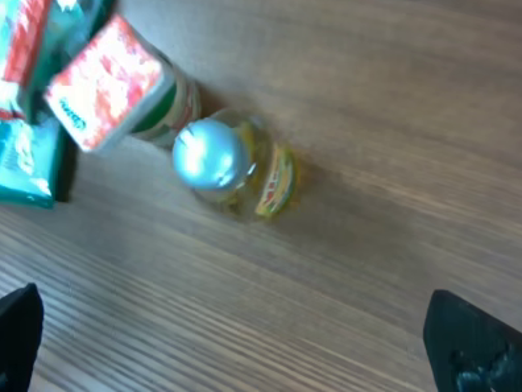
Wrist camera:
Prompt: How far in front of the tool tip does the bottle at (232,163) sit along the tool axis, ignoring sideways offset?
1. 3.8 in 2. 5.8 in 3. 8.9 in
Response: 1. 3.8 in

